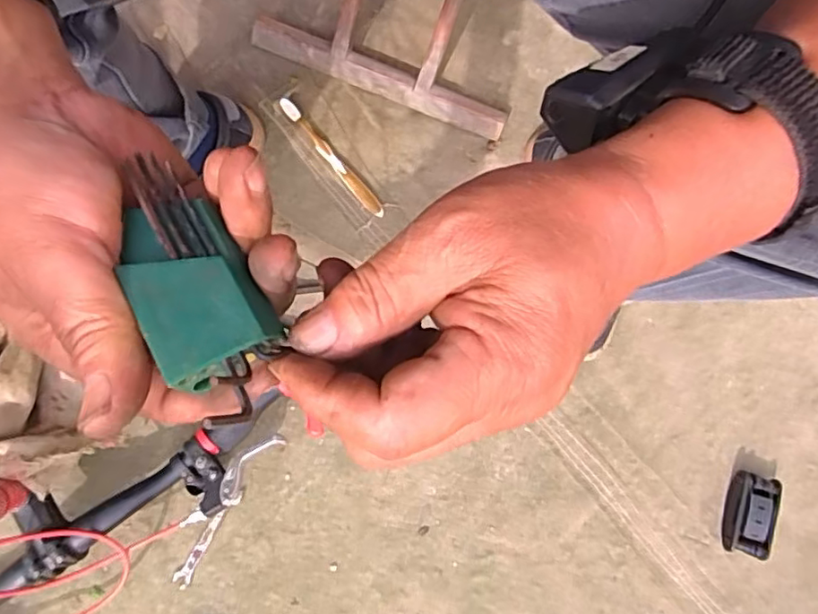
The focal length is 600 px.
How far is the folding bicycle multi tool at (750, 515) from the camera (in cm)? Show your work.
Edges: (758, 473), (741, 553)
Real span across the line of sight ≈ 9.1 cm
Span in pixels = √((758 - 741)² + (553 - 473)²) = 82 px
Distance from the camera = focal length · real span / span in pixels = 600 · 9.1 / 82 = 66.6 cm
